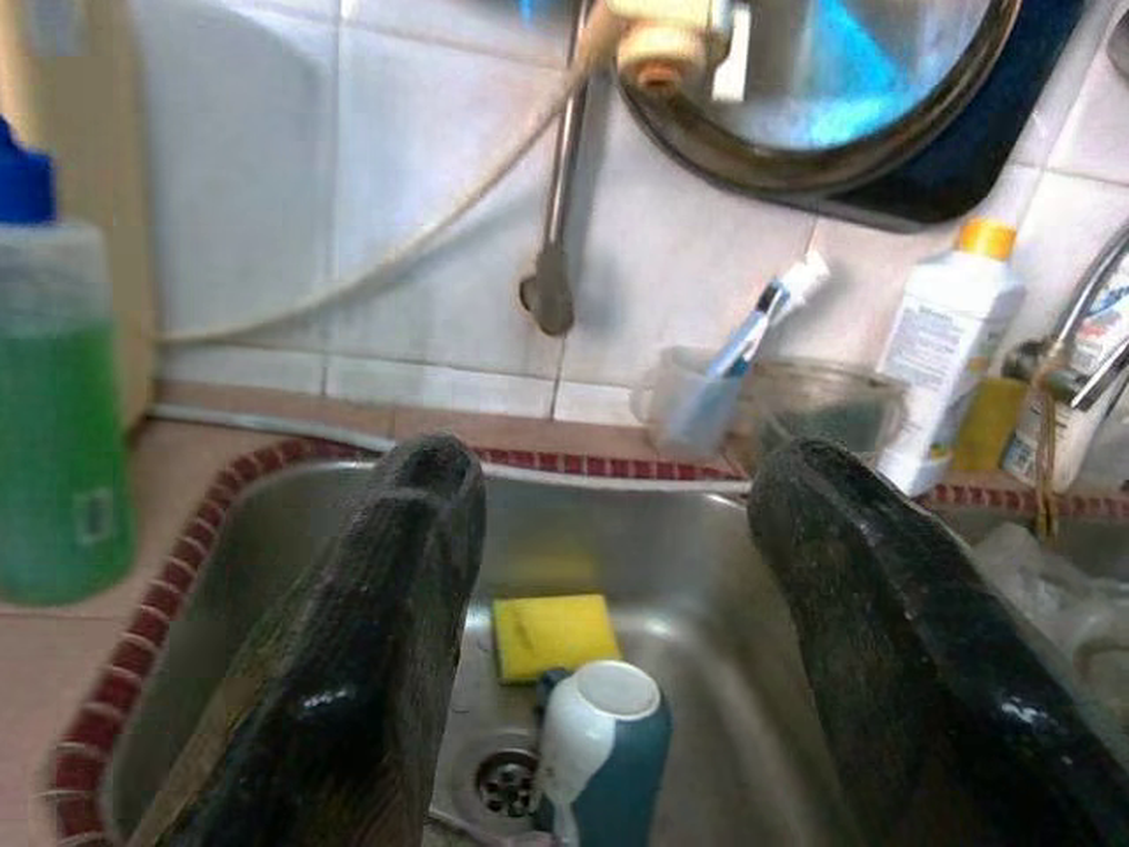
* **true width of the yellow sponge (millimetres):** 60
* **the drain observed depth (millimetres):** 489
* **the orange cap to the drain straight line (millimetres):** 543
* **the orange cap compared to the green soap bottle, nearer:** green soap bottle
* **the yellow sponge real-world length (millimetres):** 98
